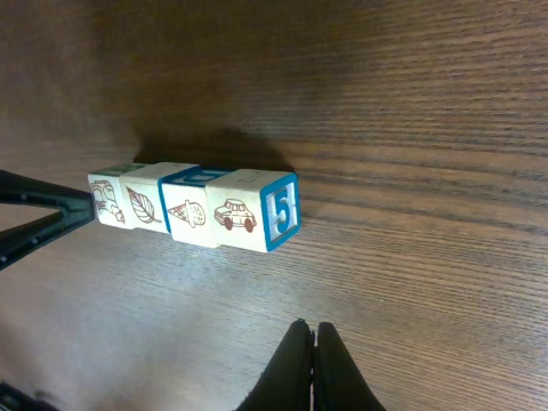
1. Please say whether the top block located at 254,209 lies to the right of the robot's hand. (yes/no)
no
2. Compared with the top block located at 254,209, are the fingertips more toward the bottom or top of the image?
bottom
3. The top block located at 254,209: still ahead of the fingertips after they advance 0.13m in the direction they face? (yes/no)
no
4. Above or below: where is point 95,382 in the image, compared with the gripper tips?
below
